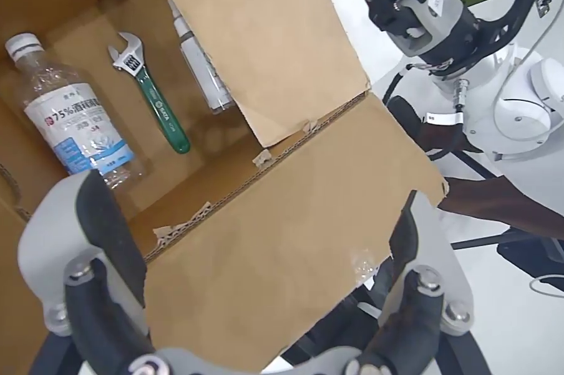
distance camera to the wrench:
0.341 m.
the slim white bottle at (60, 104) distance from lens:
0.284 m.
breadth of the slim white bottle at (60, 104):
0.065 m.
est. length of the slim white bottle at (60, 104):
0.173 m.
